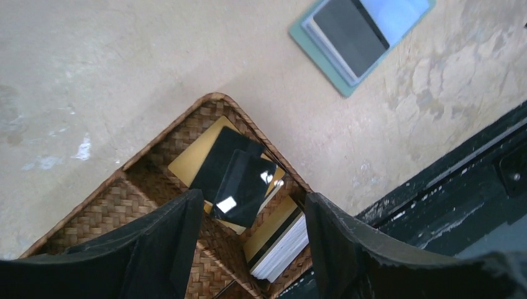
For alignment with the orange-yellow card @ 186,161, is a left correction of the hand required?
Yes
How far ahead, along the approach direction, is the orange-yellow card @ 186,161 from the gripper fingers?
Approx. 4.4 in
